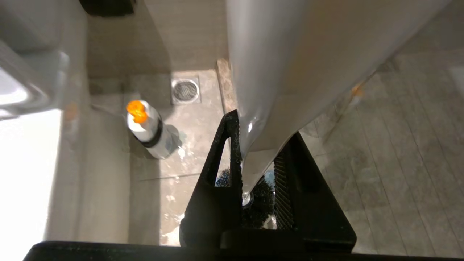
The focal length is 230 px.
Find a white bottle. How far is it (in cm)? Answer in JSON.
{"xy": [145, 124], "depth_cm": 50.2}
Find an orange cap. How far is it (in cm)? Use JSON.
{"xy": [136, 108], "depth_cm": 47.7}
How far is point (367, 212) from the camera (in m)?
0.686
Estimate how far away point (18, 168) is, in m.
0.284
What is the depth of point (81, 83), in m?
0.372
